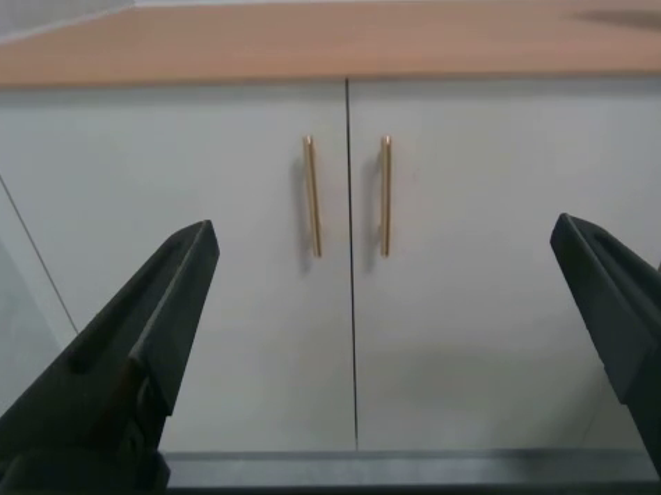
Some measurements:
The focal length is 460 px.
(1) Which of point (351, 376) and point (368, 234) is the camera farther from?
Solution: Point (351, 376).
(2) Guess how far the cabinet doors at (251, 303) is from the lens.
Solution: Around 24.3 inches.
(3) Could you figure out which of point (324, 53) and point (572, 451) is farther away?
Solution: Point (572, 451).
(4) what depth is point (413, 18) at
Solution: Around 26.8 inches.
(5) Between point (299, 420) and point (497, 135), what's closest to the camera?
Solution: Point (497, 135).
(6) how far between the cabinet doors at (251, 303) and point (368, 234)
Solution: Around 7.5 inches.
